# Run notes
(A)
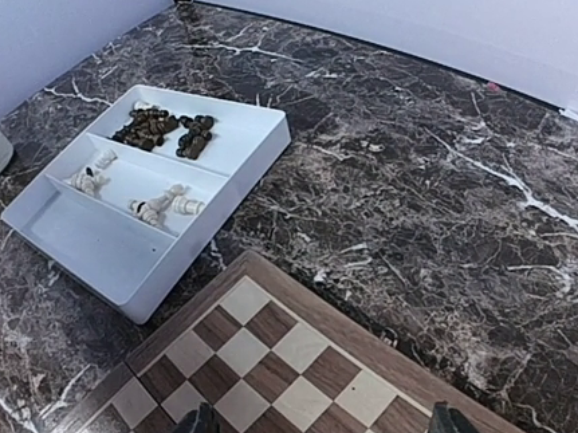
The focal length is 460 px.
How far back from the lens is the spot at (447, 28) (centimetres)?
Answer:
approx. 53.2 centimetres
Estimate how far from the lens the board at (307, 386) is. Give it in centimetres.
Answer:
approx. 30.1 centimetres
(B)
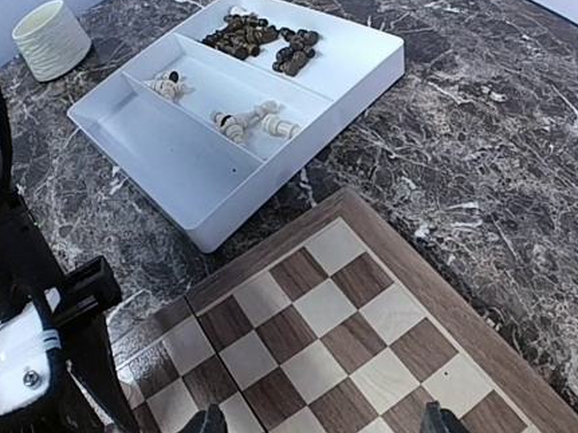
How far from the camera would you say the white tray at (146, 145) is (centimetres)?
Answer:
approx. 44.9 centimetres
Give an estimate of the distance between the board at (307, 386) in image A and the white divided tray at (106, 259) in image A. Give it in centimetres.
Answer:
approx. 26.0 centimetres
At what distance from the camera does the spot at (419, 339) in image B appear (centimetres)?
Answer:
approx. 26.0 centimetres
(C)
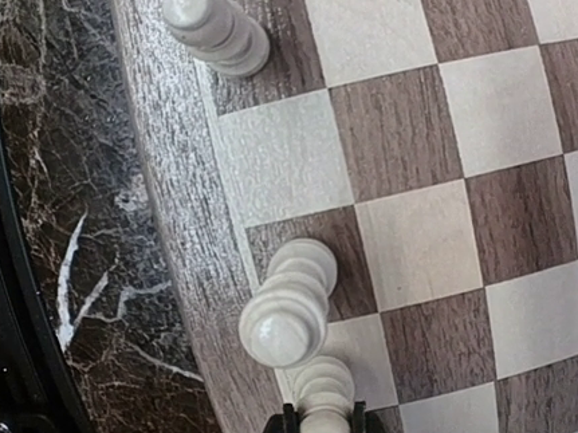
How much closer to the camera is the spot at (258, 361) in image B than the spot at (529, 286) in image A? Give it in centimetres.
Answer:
5.7 centimetres
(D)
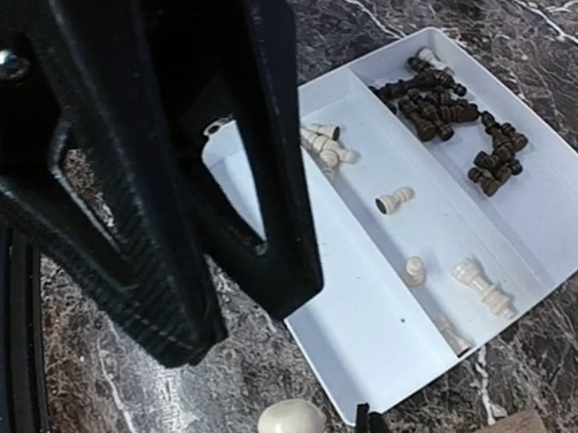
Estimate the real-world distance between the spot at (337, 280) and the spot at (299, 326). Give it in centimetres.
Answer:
approx. 4.4 centimetres
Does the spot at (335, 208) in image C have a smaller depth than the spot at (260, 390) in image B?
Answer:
yes
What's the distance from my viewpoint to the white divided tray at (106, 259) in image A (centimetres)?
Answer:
approx. 44.9 centimetres
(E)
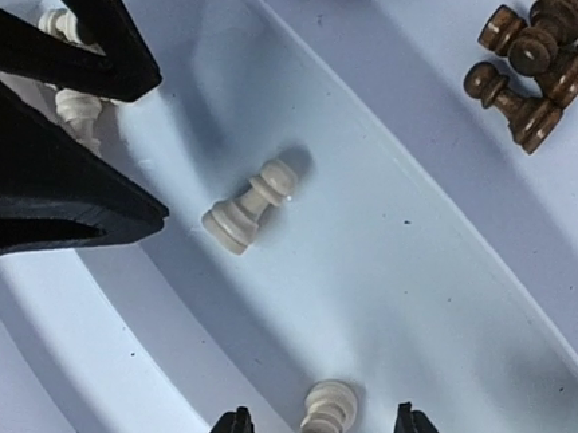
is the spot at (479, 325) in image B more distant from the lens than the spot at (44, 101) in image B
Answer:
no
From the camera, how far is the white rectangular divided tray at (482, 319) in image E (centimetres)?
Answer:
approx. 12.1 centimetres
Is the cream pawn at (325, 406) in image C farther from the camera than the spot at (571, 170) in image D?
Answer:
no
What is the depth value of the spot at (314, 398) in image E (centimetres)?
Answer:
approx. 12.6 centimetres
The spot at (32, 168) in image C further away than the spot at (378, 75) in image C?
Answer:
yes
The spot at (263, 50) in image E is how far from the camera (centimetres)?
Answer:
approx. 13.3 centimetres
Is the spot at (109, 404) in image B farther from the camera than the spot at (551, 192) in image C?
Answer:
yes
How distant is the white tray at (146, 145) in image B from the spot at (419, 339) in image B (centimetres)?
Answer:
approx. 32.6 centimetres
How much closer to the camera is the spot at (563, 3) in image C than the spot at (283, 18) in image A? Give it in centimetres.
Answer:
66.1 centimetres
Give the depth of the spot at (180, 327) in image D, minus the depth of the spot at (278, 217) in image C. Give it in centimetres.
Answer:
-4.9 centimetres
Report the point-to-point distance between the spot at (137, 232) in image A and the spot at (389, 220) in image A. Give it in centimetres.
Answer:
approx. 25.1 centimetres
